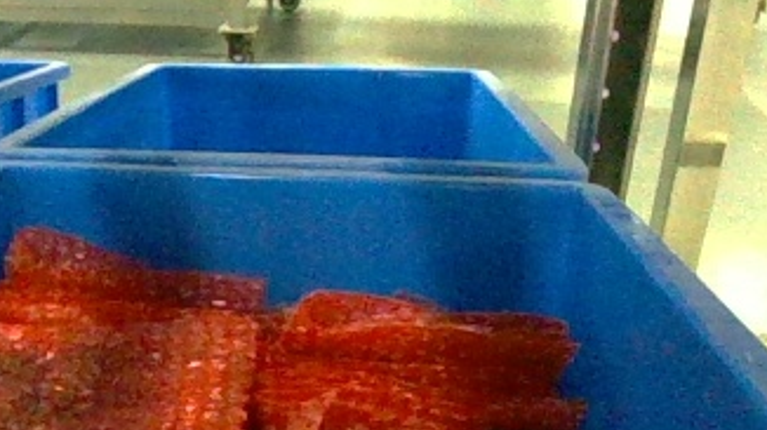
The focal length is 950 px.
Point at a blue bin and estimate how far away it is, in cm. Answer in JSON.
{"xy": [212, 130], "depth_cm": 97.1}
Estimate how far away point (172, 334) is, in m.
0.442
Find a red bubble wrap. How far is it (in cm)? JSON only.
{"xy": [139, 400], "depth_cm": 40.2}
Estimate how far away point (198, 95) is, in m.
0.961
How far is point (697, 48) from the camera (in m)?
0.734
